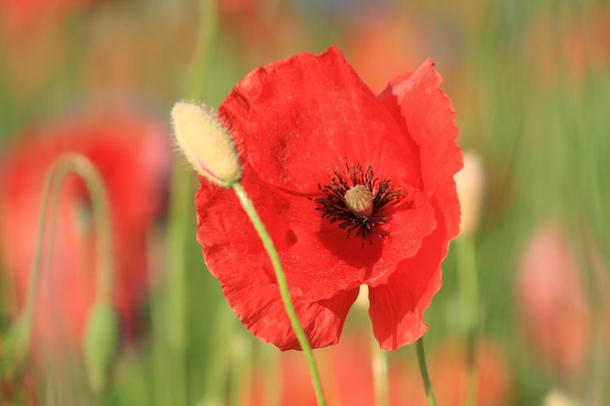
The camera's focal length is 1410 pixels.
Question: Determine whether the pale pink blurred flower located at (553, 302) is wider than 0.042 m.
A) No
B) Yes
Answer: A

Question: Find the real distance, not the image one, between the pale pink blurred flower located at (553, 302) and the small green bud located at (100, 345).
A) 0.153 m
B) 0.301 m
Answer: A

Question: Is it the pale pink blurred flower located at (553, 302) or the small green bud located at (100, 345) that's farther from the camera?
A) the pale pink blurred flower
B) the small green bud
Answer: A

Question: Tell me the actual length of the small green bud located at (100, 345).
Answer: 0.023 m.

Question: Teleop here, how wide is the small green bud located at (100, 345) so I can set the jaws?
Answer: 0.009 m.

